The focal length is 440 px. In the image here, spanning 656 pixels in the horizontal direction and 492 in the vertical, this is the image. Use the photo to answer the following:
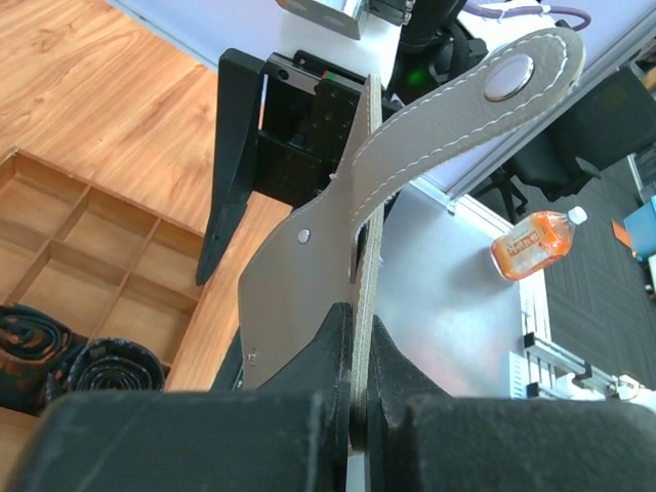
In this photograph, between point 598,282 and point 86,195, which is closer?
point 86,195

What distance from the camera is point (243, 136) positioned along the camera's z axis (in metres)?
0.226

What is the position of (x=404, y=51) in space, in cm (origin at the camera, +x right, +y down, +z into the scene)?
(4.9, -12.5, 28.3)

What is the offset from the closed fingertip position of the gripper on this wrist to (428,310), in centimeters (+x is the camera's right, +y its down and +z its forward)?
(17.0, 9.3, 62.3)

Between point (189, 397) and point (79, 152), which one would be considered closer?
point (189, 397)

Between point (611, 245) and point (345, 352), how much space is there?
401.5cm

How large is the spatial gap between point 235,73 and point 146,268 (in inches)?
15.88

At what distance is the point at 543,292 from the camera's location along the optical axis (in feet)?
3.226

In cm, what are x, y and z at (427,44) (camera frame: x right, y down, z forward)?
(7.0, -14.0, 30.3)

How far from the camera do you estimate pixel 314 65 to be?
222mm

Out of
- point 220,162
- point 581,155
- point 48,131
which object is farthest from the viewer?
point 581,155

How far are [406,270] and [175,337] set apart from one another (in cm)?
42.1

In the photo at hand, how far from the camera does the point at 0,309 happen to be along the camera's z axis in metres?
0.412

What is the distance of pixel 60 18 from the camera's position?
0.695 meters

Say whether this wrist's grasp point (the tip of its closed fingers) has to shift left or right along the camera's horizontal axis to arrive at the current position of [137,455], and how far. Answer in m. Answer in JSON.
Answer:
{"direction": "left", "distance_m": 0.022}

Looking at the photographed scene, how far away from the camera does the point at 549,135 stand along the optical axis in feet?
8.212

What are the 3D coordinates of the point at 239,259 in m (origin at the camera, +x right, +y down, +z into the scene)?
(-0.124, 0.020, 0.636)

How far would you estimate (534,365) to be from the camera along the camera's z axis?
84.0 cm

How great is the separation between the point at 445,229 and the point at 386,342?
85.2 centimetres

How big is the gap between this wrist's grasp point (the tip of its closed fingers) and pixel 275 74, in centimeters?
13.5

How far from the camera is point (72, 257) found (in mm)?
504

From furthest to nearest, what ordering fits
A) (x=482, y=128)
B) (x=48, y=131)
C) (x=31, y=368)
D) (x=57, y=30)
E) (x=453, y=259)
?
(x=453, y=259)
(x=57, y=30)
(x=48, y=131)
(x=31, y=368)
(x=482, y=128)

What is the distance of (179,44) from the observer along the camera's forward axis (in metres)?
0.815

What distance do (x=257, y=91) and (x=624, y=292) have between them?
367.3cm

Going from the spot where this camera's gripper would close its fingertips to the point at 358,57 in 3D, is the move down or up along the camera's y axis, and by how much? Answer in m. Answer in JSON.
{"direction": "up", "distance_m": 0.112}

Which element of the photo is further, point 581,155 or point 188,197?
point 581,155

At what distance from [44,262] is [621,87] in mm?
2727
